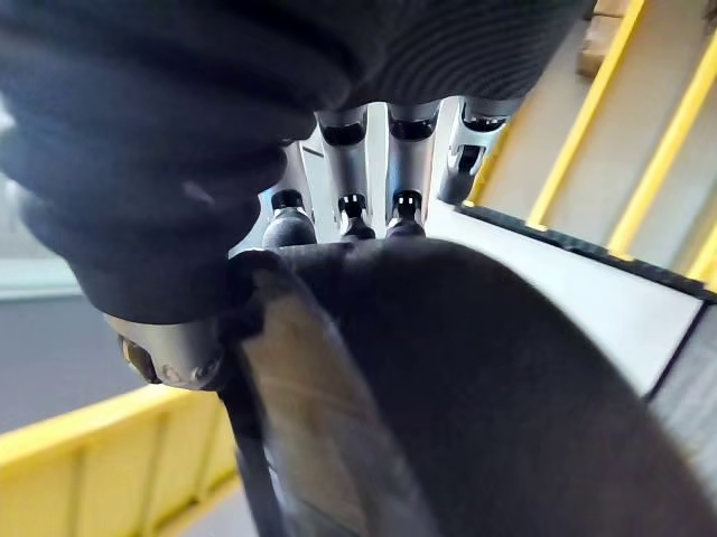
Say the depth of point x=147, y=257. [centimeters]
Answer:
Point x=147, y=257 sits about 6.1 cm away.
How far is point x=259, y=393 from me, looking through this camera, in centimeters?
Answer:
Approximately 8.4 cm.
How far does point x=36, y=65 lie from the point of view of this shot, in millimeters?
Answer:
Point x=36, y=65 sits about 39 mm away.
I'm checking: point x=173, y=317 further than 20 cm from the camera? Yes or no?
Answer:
No.
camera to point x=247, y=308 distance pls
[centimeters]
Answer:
About 8.9 cm.
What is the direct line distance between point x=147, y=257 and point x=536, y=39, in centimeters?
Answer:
Best guess: 8.1 cm.
